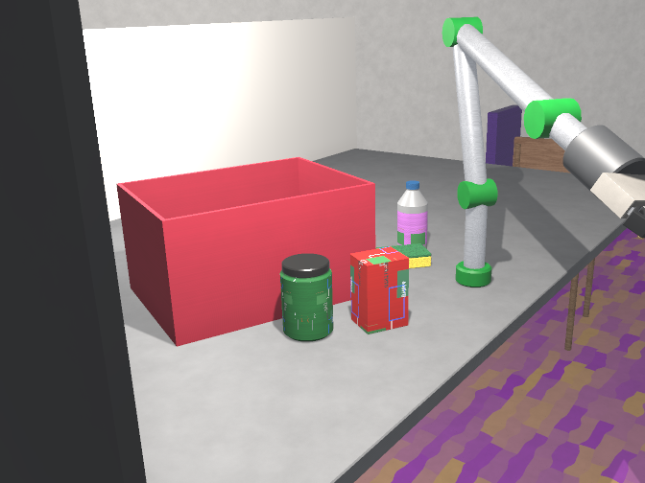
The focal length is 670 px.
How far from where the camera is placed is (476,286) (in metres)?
1.307

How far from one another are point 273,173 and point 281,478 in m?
0.785

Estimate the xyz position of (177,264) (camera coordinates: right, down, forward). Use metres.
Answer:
(-0.234, 0.036, 1.077)

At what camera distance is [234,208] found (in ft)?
3.613

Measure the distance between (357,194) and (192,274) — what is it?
333mm

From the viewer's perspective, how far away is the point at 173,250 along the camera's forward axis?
1067 millimetres

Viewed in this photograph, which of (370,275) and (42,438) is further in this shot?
(370,275)

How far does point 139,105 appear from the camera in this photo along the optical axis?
6.006 feet

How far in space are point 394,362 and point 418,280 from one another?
342 millimetres

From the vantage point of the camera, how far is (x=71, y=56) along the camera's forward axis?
42.0 cm

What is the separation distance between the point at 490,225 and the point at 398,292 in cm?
63.0

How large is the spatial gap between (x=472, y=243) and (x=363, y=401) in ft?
1.564

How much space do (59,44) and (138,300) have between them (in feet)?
3.098

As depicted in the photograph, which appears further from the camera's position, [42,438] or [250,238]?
[250,238]

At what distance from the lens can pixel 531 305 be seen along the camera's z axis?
1.232m

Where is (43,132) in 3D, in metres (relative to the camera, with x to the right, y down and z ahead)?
(-0.187, -0.073, 0.447)

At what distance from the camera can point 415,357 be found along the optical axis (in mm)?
1056

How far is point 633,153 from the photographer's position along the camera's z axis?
0.837 meters

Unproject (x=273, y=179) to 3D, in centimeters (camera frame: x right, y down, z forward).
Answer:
(-10.7, -13.4, 145.2)

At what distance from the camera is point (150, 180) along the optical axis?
131.7 centimetres
